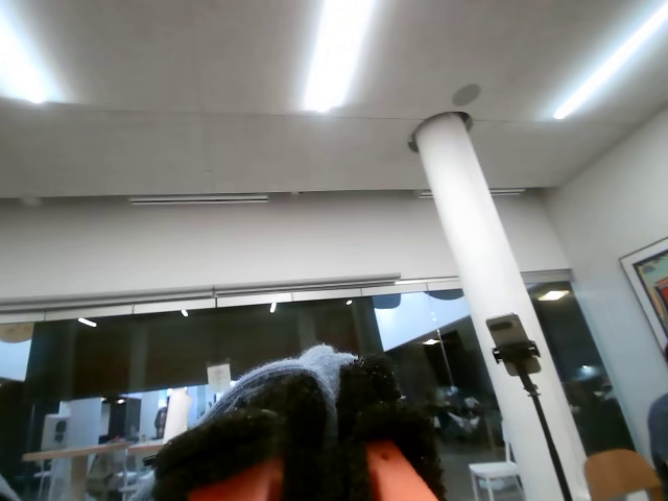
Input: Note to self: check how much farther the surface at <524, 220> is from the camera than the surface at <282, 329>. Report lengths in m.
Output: 0.41 m
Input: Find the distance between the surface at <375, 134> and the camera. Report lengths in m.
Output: 2.11 m
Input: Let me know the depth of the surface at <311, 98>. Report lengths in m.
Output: 1.81 m
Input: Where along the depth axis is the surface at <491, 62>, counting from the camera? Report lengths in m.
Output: 1.75 m
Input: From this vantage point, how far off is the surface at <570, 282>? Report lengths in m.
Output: 3.05 m
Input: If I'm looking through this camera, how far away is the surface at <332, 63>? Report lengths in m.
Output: 1.63 m
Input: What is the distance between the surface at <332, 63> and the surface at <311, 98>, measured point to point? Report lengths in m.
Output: 0.22 m
